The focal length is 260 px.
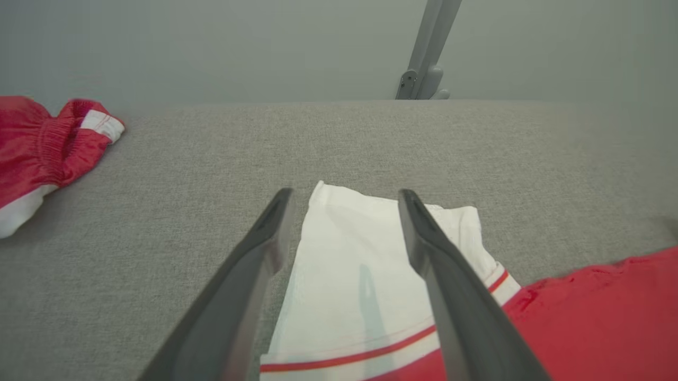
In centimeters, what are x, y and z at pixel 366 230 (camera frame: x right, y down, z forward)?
(2.0, 3.5, 18.4)

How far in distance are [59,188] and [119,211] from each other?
0.06 metres

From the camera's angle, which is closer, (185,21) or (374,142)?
(374,142)

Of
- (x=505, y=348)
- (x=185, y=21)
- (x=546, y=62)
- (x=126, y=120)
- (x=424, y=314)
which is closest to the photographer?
(x=505, y=348)

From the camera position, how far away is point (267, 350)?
0.462 ft

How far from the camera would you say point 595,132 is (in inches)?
10.67

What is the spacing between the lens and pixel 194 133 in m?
0.23

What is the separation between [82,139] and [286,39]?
0.35m

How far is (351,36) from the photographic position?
18.30 inches

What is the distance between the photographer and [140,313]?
0.475 feet

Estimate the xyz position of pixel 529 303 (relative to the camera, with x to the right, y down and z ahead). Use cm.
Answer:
(11.7, 7.4, 15.2)

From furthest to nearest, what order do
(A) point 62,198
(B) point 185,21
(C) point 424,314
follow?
(B) point 185,21
(A) point 62,198
(C) point 424,314

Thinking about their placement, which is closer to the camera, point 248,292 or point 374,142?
point 248,292

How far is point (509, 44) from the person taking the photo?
20.63 inches

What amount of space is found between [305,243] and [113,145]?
0.20 metres

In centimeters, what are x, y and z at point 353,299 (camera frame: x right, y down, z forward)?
(1.0, 7.3, 15.9)

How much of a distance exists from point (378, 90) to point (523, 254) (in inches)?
18.17

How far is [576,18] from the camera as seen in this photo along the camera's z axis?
0.49 m

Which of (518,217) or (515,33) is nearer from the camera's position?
(518,217)

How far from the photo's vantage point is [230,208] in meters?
0.19

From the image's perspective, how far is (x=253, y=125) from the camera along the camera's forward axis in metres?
0.25

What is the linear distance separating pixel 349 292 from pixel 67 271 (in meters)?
0.18

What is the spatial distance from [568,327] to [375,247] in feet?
0.40
